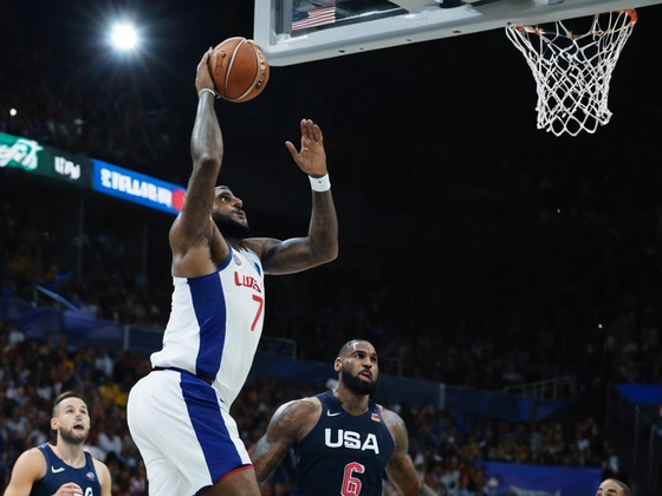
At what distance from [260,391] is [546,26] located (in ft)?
28.1

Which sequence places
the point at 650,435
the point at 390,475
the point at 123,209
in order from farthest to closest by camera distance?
the point at 123,209 → the point at 650,435 → the point at 390,475

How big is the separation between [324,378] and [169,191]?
4.49m

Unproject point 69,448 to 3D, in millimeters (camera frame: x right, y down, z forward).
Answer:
(-1502, 1149, 5591)

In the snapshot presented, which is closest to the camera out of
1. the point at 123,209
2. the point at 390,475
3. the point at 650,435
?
the point at 390,475

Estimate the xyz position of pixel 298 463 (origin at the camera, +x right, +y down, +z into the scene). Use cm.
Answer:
(-17, 115, 520)

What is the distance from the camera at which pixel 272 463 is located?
510cm

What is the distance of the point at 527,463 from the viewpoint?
1502 cm

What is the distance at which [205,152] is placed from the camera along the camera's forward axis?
3632 millimetres

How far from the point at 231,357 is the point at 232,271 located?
1.11 feet

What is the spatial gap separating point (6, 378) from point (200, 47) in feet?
31.1

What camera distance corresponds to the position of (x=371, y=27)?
565cm

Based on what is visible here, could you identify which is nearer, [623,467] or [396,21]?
[396,21]

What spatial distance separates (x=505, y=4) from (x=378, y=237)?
15541 millimetres

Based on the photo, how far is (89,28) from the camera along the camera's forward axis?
57.9 ft

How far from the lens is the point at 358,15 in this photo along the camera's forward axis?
575 cm

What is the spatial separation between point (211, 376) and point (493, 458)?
1217 cm

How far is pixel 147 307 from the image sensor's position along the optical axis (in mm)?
15970

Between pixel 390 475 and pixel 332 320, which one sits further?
pixel 332 320

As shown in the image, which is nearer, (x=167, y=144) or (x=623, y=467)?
(x=623, y=467)

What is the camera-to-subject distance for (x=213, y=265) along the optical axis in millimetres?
3732

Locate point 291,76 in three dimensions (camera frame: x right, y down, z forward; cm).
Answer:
(-81, -353, 2010)

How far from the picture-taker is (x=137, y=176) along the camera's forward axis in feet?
56.5
